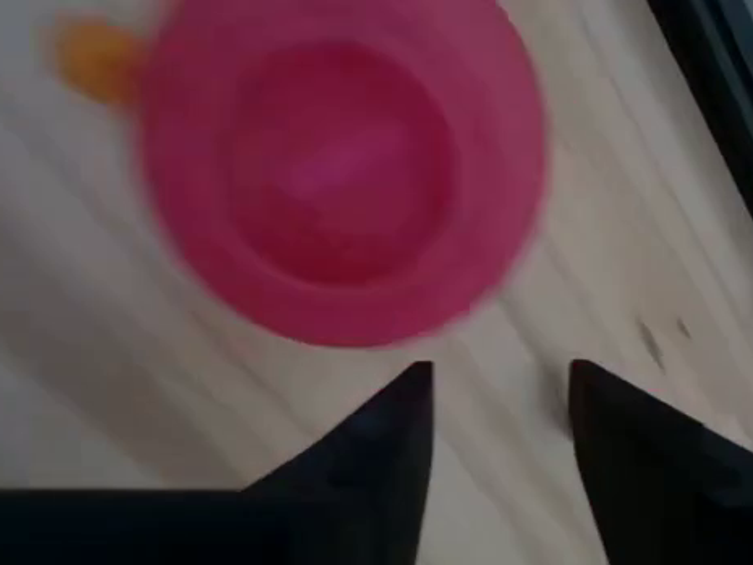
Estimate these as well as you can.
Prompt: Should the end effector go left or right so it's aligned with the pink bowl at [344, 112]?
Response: left

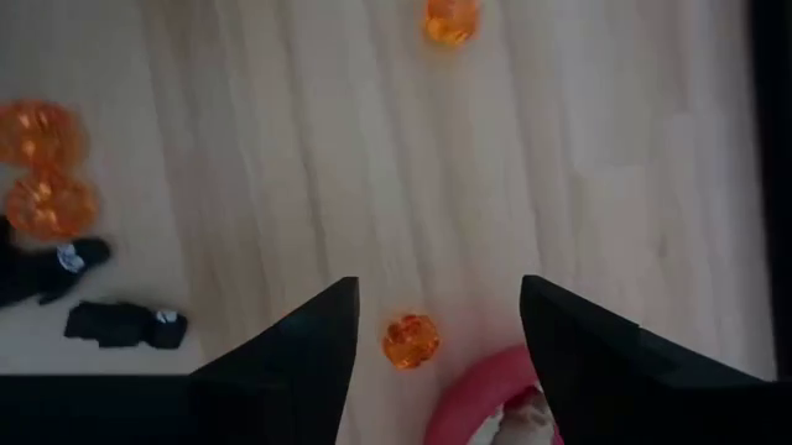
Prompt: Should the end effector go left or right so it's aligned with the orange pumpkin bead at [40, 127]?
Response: left

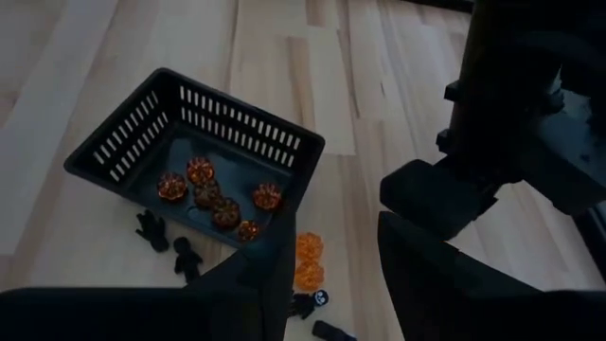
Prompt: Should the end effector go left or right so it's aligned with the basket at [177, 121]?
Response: left

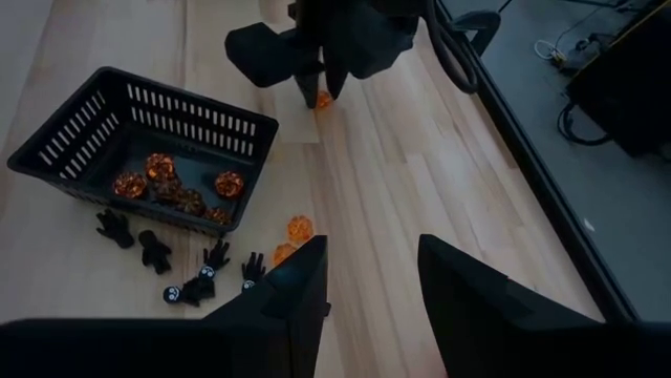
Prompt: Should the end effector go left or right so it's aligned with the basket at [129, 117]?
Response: left

